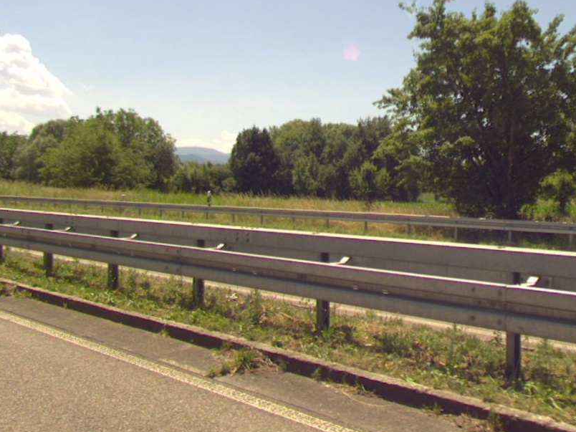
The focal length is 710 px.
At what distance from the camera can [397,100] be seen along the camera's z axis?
90.3ft

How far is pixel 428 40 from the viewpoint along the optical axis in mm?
25971

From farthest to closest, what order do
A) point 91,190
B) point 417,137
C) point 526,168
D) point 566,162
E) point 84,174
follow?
point 84,174 → point 91,190 → point 526,168 → point 417,137 → point 566,162

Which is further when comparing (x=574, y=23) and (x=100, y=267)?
(x=574, y=23)

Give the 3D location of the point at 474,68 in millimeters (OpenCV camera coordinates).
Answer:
(6238, -4776, 23037)

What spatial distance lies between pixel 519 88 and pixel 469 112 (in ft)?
7.94

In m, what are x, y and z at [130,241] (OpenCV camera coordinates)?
(-1.77, 0.26, 8.46)

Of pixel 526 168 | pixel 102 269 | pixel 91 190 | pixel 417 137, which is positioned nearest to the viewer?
pixel 102 269

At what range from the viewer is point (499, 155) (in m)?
23.7

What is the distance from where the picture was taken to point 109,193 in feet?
157

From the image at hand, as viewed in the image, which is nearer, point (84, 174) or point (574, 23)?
point (574, 23)

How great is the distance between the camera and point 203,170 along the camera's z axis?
257 ft

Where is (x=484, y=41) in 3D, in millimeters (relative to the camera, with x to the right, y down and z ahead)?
(6314, -5419, 22091)

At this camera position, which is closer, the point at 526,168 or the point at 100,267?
the point at 100,267

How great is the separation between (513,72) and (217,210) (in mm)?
14818

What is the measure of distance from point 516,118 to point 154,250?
1819 centimetres

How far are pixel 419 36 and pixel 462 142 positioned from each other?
463 cm

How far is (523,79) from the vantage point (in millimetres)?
22501

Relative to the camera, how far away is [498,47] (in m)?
21.4

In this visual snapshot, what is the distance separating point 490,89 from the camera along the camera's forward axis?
77.1ft

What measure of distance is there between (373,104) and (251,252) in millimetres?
21295

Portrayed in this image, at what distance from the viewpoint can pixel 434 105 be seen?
2680 centimetres

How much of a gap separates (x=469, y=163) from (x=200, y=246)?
22.0 meters
